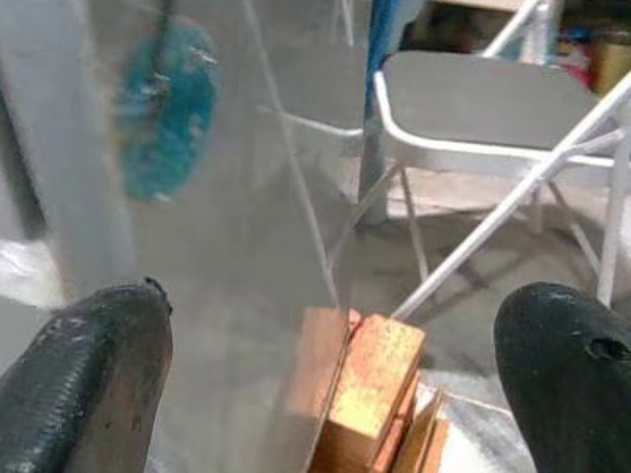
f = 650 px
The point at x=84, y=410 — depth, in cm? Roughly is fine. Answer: 6 centimetres
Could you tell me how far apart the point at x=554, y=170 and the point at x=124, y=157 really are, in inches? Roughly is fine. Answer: 31 inches
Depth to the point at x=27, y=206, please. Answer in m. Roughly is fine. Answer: 0.25 metres
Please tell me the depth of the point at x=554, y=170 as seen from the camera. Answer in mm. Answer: 923 millimetres
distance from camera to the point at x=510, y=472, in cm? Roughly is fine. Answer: 99 centimetres
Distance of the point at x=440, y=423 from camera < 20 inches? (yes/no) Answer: no
